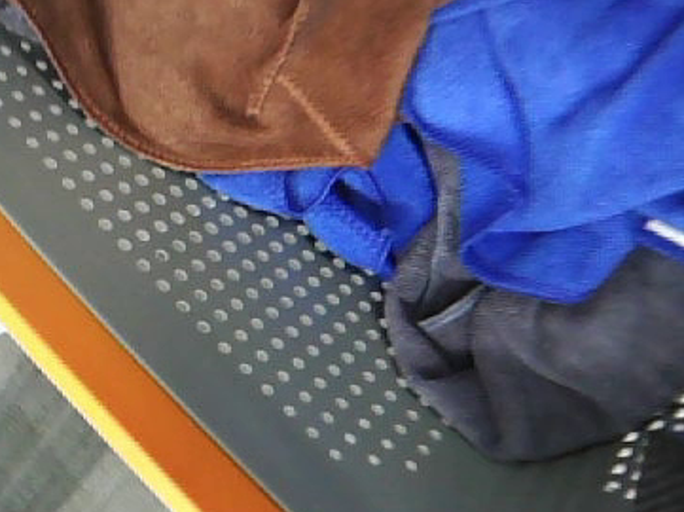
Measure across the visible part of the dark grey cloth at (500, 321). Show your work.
Real span: about 10.5 cm
Endpoints: (396, 273), (672, 400)
Apparent span = sqrt((672 - 396)^2 + (400 - 273)^2) = 304 px
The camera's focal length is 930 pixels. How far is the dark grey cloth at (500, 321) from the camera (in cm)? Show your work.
Depth = focal length * real span / apparent span = 930 * 10.5 / 304 = 32.1 cm
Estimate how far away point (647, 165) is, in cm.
28.1
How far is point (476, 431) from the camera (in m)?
0.341
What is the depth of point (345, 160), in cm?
31.7
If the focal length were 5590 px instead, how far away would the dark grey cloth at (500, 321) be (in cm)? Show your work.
Depth = focal length * real span / apparent span = 5590 * 10.5 / 304 = 193.1 cm
